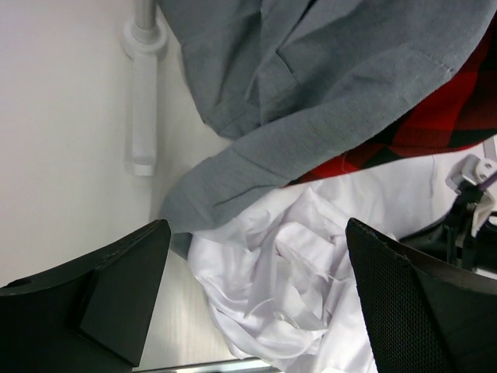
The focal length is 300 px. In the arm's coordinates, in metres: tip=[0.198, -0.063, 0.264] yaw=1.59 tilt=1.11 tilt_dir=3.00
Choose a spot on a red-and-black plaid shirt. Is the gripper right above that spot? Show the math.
Red-and-black plaid shirt: at (435, 125)
Going straight down, the gripper lands at: (204, 240)
Gap right in the image ~ 0.129 m
Gap up in the image ~ 0.072 m
Image right, in the arm's axes = (cos(yaw), sin(yaw)) = (cos(1.59), sin(1.59)) = (-0.019, 1.000)
Image up, in the arm's axes = (-sin(yaw), cos(yaw)) = (-1.000, -0.019)
Move = gap right * image right + gap up * image up = 0.129 * (-0.019, 1.000) + 0.072 * (-1.000, -0.019) = (-0.074, 0.128) m
Target = tip + move = (0.198, -0.063) + (-0.074, 0.128) = (0.124, 0.065) m
Length of the move = sqrt((-0.074)**2 + 0.128**2) = 0.148 m
Lined up (within 0.02 m)? 0.148 >= 0.02, so no
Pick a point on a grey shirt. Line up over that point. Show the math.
Grey shirt: at (326, 70)
Going straight down, the gripper lands at: (204, 240)
Gap right in the image ~ 0.065 m
Gap up in the image ~ 0.118 m
Image right, in the arm's axes = (cos(yaw), sin(yaw)) = (cos(1.59), sin(1.59)) = (-0.019, 1.000)
Image up, in the arm's axes = (-sin(yaw), cos(yaw)) = (-1.000, -0.019)
Move = gap right * image right + gap up * image up = 0.065 * (-0.019, 1.000) + 0.118 * (-1.000, -0.019) = (-0.119, 0.063) m
Target = tip + move = (0.198, -0.063) + (-0.119, 0.063) = (0.079, 0.000) m
Length of the move = sqrt((-0.119)**2 + 0.063**2) = 0.135 m
Lined up before the move (within 0.02 m)? 0.135 >= 0.02, so no
